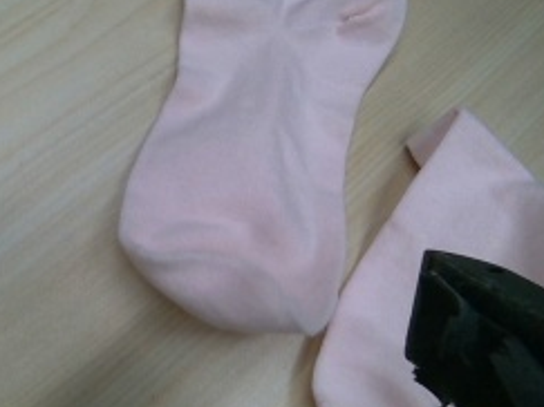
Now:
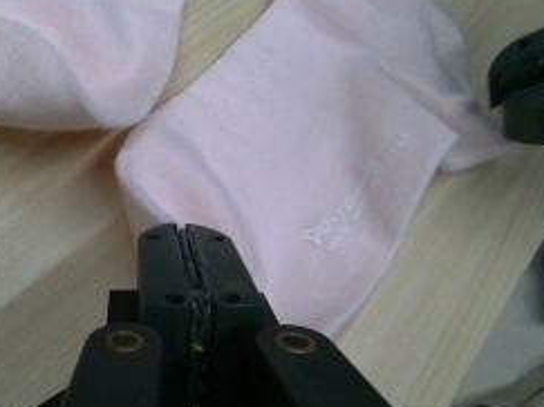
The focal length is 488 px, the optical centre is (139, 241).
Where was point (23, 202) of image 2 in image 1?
[226, 376]
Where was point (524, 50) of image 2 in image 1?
moved
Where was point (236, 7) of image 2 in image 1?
[389, 177]
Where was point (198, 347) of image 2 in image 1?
out of view
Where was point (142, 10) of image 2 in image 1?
[312, 192]
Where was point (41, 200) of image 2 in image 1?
[240, 374]
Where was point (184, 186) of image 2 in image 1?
[356, 365]
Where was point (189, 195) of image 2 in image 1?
[360, 373]
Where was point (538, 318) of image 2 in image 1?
out of view
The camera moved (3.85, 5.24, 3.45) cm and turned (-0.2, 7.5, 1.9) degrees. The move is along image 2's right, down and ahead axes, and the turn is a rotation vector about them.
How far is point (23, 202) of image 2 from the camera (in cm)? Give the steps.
In image 1: (226, 376)
Lens distortion: small
Without the rotation = (226, 376) rotated by (0.2, -7.5, -1.9) degrees = (165, 370)
Shift in y = 370 − 202 = 168 px
Pixels from centre = 370 − 241 = 129 px
Depth = (focal length × move down − pixels from centre × move ahead) / shift = (488 × 5.24 − 129 × 3.45) / 168 = (2557.12 − 445.05) / 168 = 2112.07 / 168 = 12.6 cm
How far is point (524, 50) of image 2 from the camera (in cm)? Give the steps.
In image 1: it moved, so can't triangulate
Estimated depth ≈ 15.0 cm
